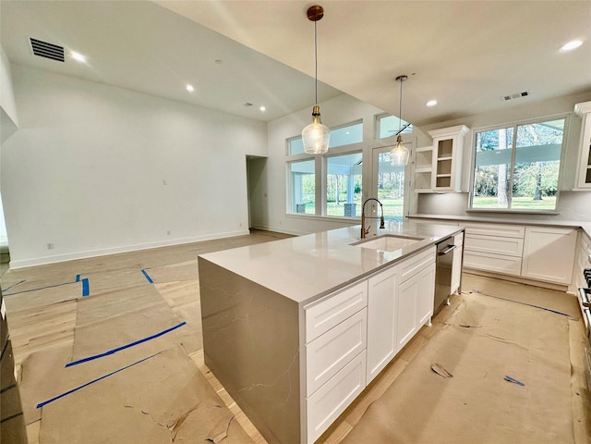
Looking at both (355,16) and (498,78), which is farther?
(498,78)

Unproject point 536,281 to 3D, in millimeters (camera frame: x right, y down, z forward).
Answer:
(3308, 819, 3238)

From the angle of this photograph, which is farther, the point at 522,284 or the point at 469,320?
the point at 522,284

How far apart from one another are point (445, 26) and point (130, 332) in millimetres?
3796

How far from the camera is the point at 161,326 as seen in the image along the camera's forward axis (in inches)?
93.7

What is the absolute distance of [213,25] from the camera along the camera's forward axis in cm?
177

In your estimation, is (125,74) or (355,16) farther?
(125,74)

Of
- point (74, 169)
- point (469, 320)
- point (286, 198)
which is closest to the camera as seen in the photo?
point (469, 320)

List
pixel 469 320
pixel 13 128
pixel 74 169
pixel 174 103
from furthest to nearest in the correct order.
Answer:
1. pixel 174 103
2. pixel 74 169
3. pixel 13 128
4. pixel 469 320

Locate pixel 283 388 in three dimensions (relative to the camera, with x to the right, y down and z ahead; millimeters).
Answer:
(-54, 777, 1104)

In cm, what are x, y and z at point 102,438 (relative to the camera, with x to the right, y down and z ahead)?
(-105, 118, 128)

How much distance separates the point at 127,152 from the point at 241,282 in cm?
560

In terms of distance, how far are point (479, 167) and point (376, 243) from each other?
3065 mm

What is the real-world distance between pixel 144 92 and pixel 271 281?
620cm

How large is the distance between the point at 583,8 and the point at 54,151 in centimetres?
715

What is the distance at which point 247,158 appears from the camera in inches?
322

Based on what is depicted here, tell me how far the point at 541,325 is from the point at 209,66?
19.0ft

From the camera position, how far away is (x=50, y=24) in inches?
124

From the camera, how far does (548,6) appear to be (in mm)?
1620

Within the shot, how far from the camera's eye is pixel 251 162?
28.4 ft

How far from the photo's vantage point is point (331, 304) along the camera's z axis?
3.68 ft

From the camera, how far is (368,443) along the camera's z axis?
124 centimetres

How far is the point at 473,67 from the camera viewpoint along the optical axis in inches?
94.8
